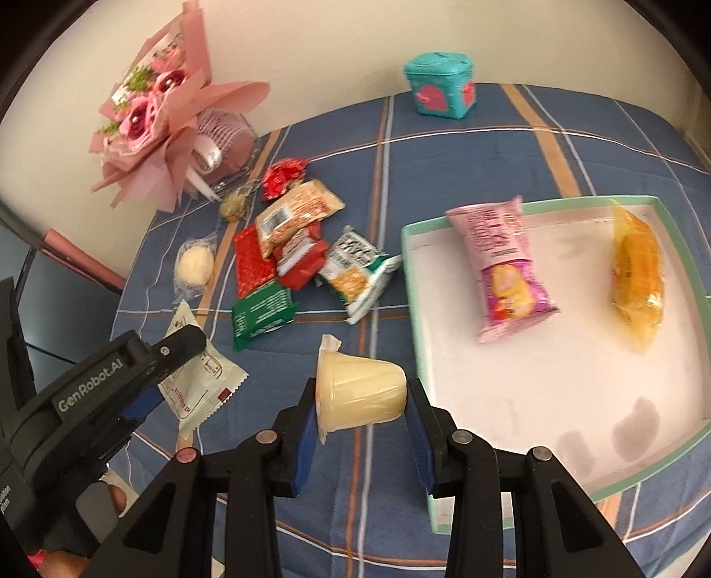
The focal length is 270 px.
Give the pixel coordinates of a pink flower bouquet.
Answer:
[156,116]

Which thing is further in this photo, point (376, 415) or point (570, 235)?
point (570, 235)

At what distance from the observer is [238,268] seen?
11.91 inches

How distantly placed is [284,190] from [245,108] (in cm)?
13.3

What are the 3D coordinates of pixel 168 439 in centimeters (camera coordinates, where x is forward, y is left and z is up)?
(26.8, 25.5, -16.7)

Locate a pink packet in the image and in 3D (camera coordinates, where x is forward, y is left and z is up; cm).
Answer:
[502,267], at (16.3, -9.5, 3.0)

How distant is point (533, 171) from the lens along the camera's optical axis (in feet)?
0.722

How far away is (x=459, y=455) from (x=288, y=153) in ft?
1.499

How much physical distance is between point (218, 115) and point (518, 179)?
399 mm

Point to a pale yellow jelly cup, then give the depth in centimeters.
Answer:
[362, 391], 10.4 centimeters

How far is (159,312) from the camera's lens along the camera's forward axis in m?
0.364

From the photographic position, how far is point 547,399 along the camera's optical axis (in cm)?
15.7

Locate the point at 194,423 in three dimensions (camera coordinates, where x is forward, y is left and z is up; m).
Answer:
(0.136, 0.102, -0.068)

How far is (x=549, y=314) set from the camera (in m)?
0.159

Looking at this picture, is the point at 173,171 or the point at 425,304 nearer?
the point at 425,304

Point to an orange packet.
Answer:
(638,271)

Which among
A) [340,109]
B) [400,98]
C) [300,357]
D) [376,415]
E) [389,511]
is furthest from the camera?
[340,109]

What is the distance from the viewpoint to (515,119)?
251 mm

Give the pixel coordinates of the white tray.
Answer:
(533,391)

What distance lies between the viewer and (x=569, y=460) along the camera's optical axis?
13.3 centimetres

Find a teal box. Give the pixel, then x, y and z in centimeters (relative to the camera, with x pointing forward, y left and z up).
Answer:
[442,85], at (24.1, -10.2, 28.3)

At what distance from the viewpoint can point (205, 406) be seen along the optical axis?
0.139 meters

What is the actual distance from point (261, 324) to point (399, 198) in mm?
186
